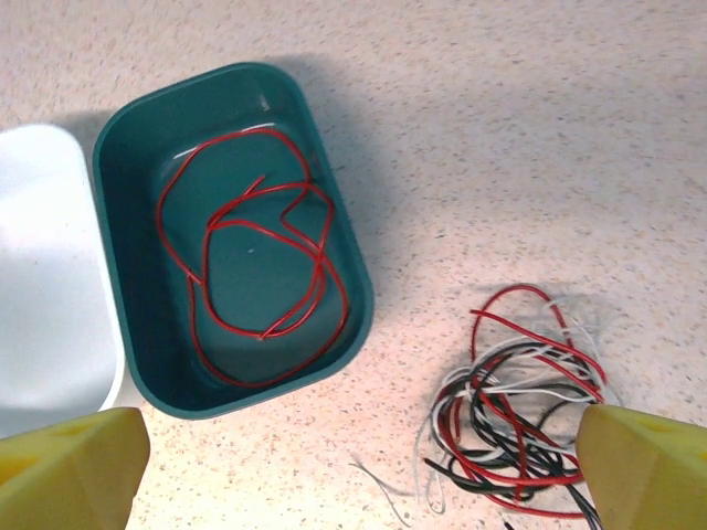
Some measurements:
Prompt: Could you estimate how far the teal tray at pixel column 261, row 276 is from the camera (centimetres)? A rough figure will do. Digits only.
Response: 35

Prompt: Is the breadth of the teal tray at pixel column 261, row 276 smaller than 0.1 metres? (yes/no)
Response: no

